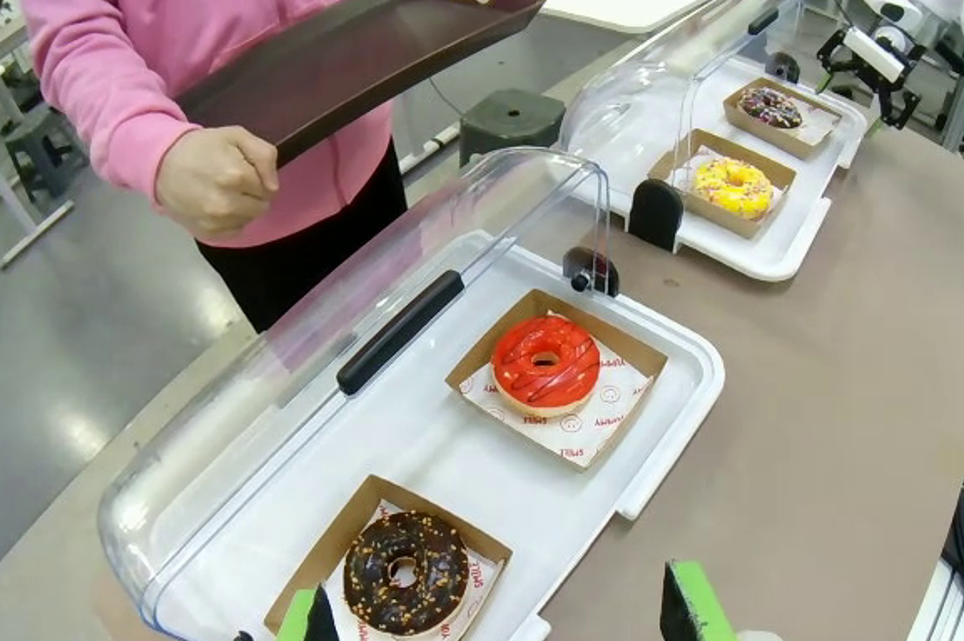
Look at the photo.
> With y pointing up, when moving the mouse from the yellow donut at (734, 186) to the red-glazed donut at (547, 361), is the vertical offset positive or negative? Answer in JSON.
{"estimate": "negative"}
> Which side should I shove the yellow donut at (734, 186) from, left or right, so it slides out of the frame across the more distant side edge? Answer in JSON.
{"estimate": "right"}
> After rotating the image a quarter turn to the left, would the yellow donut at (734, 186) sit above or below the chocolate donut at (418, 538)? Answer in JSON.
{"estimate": "above"}
